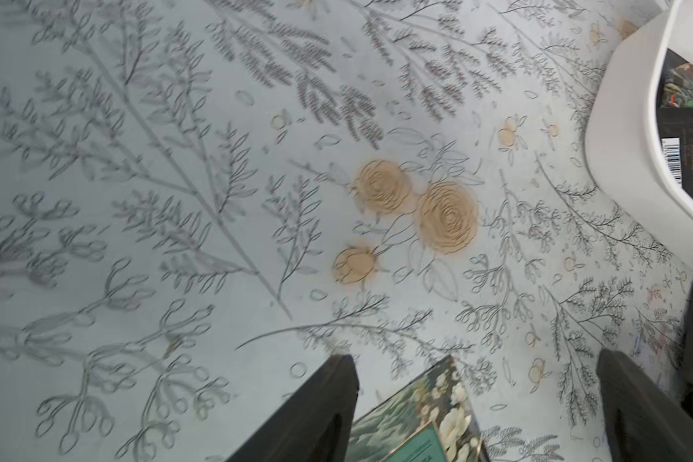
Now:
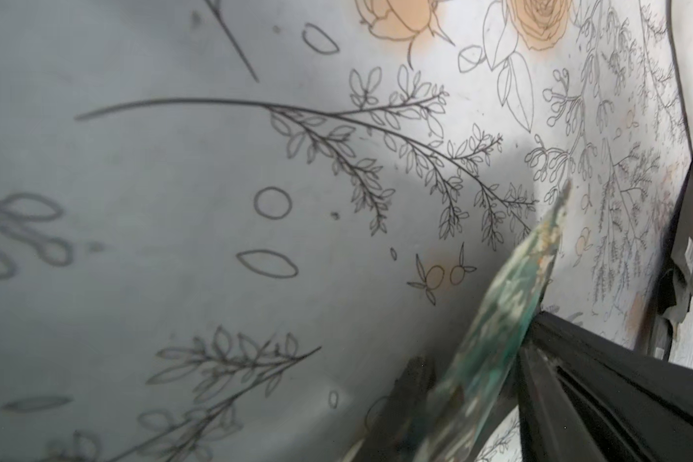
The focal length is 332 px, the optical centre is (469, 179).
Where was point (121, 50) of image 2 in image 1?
[249, 322]
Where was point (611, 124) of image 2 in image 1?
[545, 275]
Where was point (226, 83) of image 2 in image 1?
[281, 324]
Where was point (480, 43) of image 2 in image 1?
[407, 264]
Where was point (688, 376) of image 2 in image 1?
moved
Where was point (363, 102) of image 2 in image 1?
[339, 315]
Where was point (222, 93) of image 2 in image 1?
[279, 328]
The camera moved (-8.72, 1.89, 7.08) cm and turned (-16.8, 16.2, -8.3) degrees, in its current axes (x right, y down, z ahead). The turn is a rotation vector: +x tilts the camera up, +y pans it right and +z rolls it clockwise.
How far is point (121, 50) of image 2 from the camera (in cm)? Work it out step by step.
Same point in image 1: (249, 322)
Lens distortion: small, but non-square pixels can throw off triangulation
Depth by eye: about 4.7 cm
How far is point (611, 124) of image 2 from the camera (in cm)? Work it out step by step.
Same point in image 1: (545, 275)
Lens distortion: small
With the camera's turn undone = (545, 275) rotated by (16.8, -16.2, 8.3) degrees = (442, 177)
Shift in x = 442 - 611 = -169 px
Pixels from centre = 442 - 469 = -27 px
Depth = (focal length * move right - pixels from centre * move ahead) / shift = (332 * (-8.72) - (-27) * 7.08) / (-169) = (-2895.04 - (-191.16)) / (-169) = -2703.88 / (-169) = 16.0 cm
